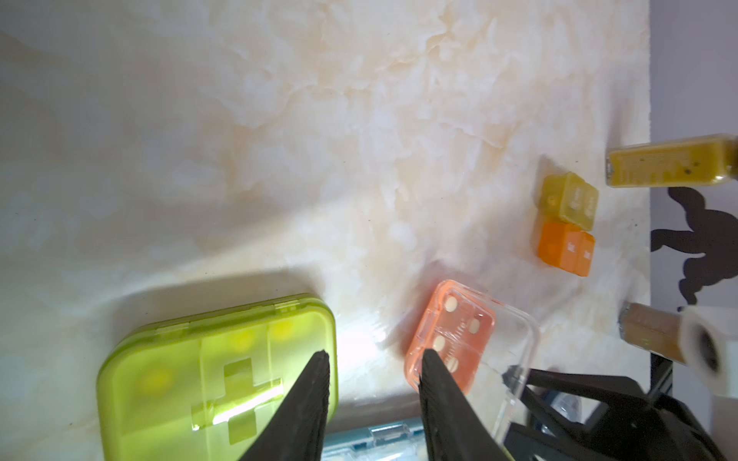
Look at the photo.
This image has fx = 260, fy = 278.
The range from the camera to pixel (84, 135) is 11 centimetres.
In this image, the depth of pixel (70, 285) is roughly 11 centimetres.
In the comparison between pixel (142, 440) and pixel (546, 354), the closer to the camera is pixel (142, 440).
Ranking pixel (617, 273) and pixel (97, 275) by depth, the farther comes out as pixel (617, 273).
